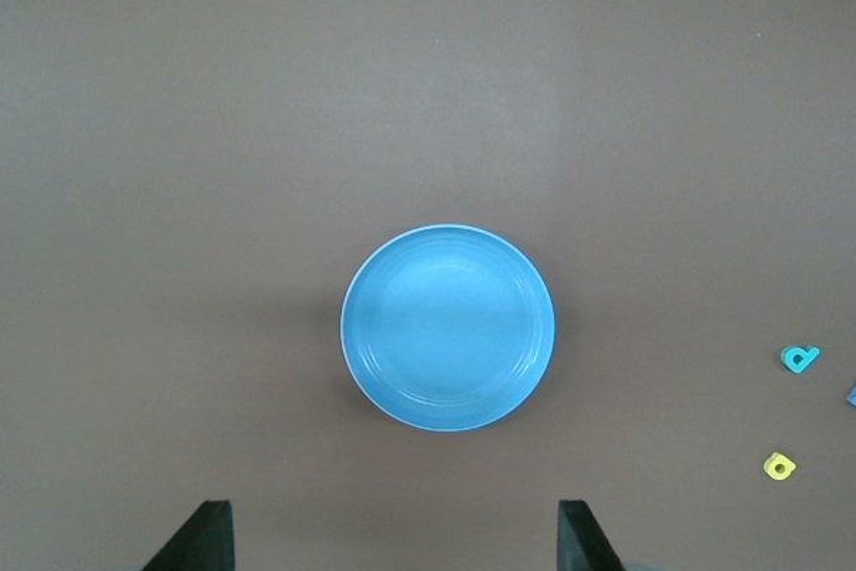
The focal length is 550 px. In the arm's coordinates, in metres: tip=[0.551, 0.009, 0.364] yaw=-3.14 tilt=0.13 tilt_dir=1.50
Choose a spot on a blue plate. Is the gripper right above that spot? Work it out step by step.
Blue plate: at (447, 311)
Going straight down, the gripper lands at: (424, 284)
Offset right in the image ≈ 0.021 m
Offset up in the image ≈ -0.025 m
Image right, in the arm's axes = (cos(yaw), sin(yaw)) = (cos(-3.14), sin(-3.14)) = (-1.000, -0.002)
Image up, in the arm's axes = (-sin(yaw), cos(yaw)) = (0.002, -1.000)
Move = offset right × image right + offset up × image up = 0.021 × (-1.000, -0.002) + (-0.025) × (0.002, -1.000) = (-0.021, 0.025) m
Target = tip + move = (0.551, 0.009) + (-0.021, 0.025) = (0.530, 0.034) m
Length of the move = √((-0.021)² + 0.025²) = 0.033 m
Lined up (within 0.02 m)? 0.033 ≥ 0.02, so no
